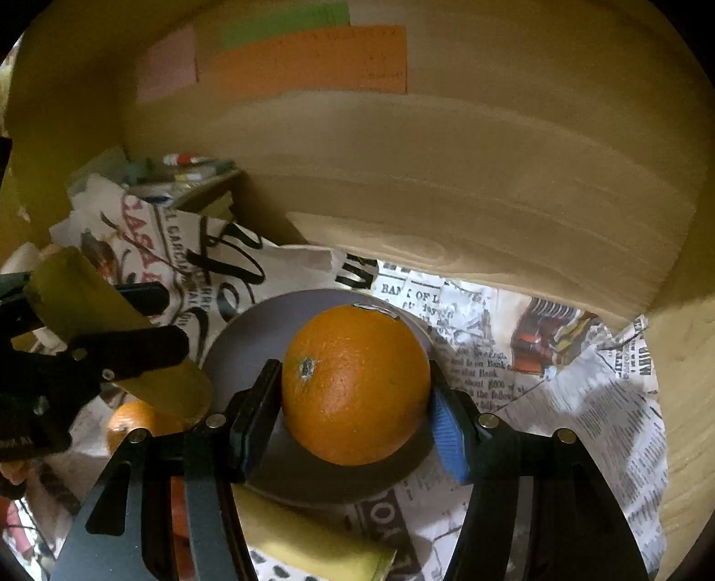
How far is point <446, 284> away from point <333, 395> (centimetres)? Answer: 22.3 centimetres
Work out how far point <232, 180> is from the camera's viewpoint. I need it in centimetres. Answer: 28.8 centimetres
Is point <184, 283> in front of point <524, 117>, as seen from the camera? Answer: nope
